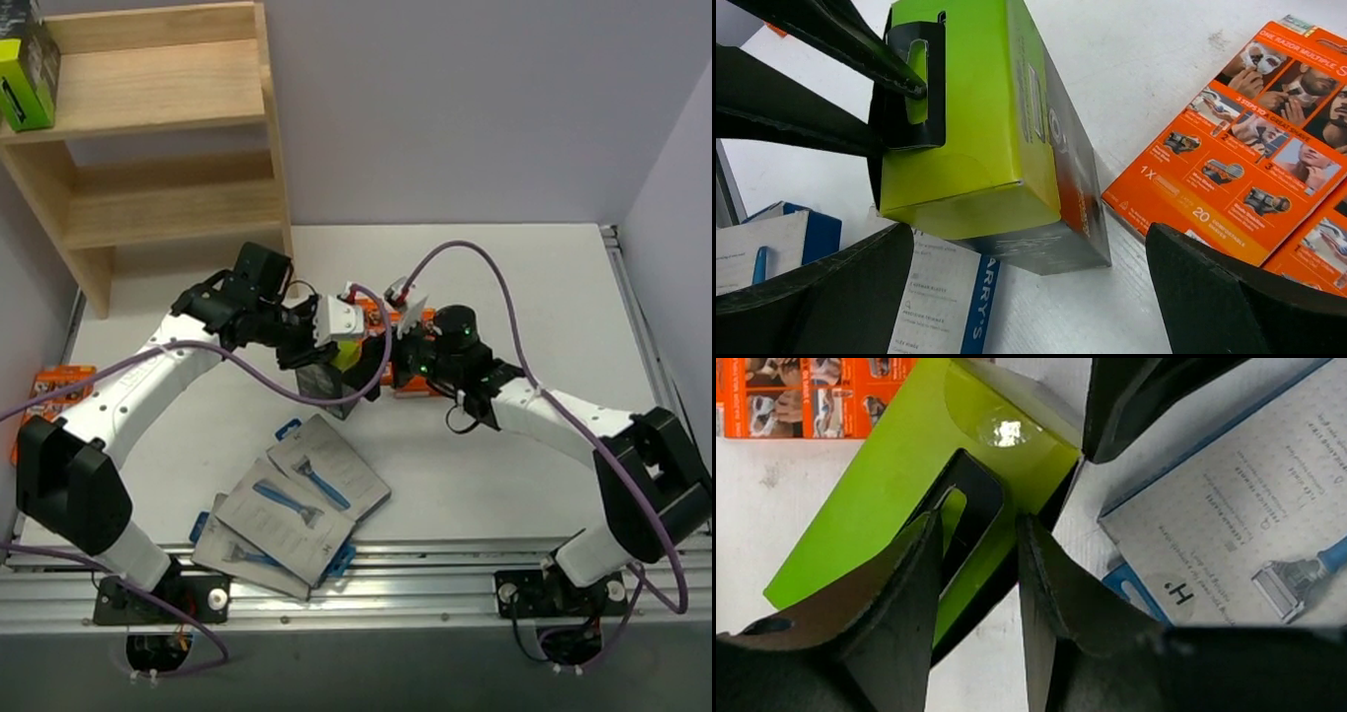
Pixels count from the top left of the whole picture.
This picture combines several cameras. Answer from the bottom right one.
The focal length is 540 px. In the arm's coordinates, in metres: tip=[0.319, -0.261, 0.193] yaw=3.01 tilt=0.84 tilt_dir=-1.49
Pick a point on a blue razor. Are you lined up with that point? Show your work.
Blue razor: at (1307, 498)
Spot straight below the gripper: (983, 524)
Gap right in the picture ≈ 0.123 m
Gap up in the picture ≈ -0.008 m (measured parallel to the ground, though from here the point appears above the landing spot)
Picture right, in the arm's axes = (cos(yaw), sin(yaw)) = (cos(3.01), sin(3.01)) = (-0.991, 0.131)
Picture up, in the arm's axes = (-sin(yaw), cos(yaw)) = (-0.131, -0.991)
Move = gap right × picture right + gap up × picture up = 0.123 × (-0.991, 0.131) + (-0.008) × (-0.131, -0.991) = (-0.121, 0.024) m
Target = tip + move = (0.319, -0.261) + (-0.121, 0.024) = (0.198, -0.237) m
Length of the move = √((-0.121)² + 0.024²) = 0.123 m
Lined up (within 0.02 m)? 0.123 ≥ 0.02, so no
